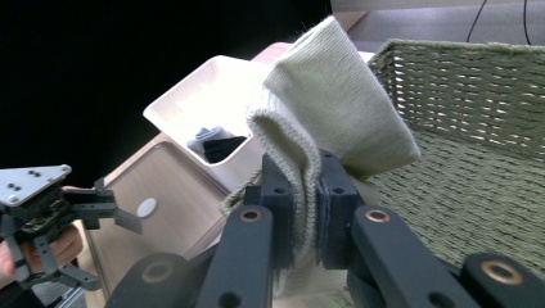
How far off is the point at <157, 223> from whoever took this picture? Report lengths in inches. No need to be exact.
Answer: Approximately 16 in
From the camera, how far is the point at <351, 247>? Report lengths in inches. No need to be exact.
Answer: Approximately 3 in
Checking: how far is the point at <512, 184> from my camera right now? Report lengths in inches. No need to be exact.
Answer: Approximately 11 in
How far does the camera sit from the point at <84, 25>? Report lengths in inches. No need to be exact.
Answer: Approximately 38 in
